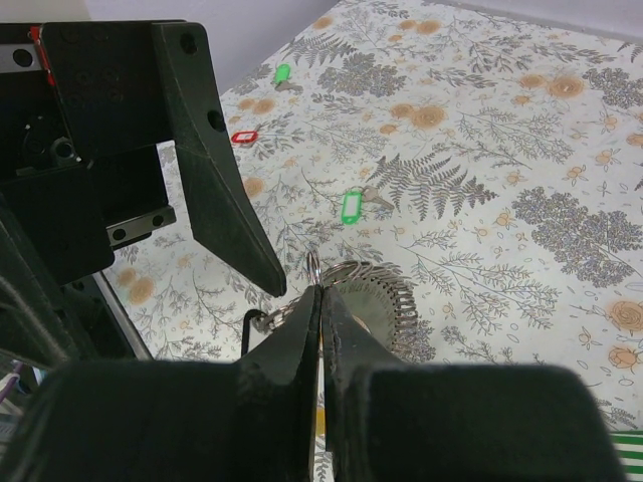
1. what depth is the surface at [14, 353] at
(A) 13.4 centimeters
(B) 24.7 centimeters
A
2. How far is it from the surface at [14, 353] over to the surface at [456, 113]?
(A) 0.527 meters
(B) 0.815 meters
A
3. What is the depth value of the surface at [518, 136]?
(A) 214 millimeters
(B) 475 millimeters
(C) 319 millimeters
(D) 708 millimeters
B
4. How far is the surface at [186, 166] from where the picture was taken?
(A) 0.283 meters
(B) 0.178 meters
B
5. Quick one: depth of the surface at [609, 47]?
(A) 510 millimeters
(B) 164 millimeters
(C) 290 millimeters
A
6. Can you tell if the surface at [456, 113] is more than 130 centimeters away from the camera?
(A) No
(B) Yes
A
